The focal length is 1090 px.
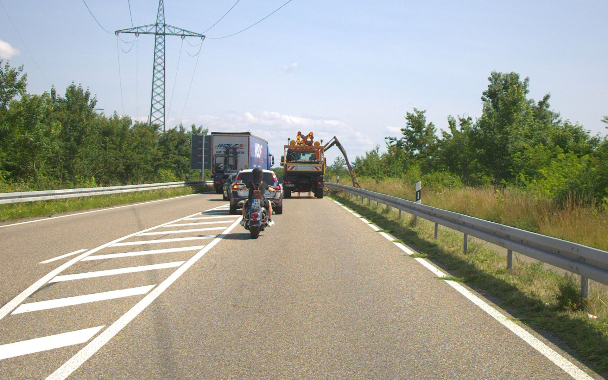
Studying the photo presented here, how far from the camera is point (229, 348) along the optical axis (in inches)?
361

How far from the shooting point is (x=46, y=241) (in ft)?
72.8

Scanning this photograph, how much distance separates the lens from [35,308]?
11.6m

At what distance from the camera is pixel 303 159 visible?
6054 cm

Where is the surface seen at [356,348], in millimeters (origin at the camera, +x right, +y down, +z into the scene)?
(466, 1383, 9326)

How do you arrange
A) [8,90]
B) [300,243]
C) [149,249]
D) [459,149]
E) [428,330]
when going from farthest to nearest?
[459,149]
[8,90]
[300,243]
[149,249]
[428,330]

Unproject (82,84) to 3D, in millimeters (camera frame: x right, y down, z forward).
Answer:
(-15028, -6928, 74379)

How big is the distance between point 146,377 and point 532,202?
2324 centimetres

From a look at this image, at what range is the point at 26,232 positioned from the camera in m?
24.8

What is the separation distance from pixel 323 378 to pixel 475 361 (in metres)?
1.46

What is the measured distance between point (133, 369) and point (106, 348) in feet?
4.53

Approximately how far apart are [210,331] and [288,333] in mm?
731

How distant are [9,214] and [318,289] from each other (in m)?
18.0

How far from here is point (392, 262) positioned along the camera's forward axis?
17.9 m

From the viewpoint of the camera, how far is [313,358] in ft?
28.7

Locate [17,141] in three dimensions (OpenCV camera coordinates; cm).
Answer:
(-1260, -198, 4803)

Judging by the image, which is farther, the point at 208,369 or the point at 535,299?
the point at 535,299

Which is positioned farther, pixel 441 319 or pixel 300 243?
pixel 300 243

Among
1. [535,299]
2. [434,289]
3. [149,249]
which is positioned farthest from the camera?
[149,249]

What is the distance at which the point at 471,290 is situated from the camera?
1374 cm

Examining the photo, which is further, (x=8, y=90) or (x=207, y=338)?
(x=8, y=90)

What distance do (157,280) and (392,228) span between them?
13.5 meters

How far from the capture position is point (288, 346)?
936 cm
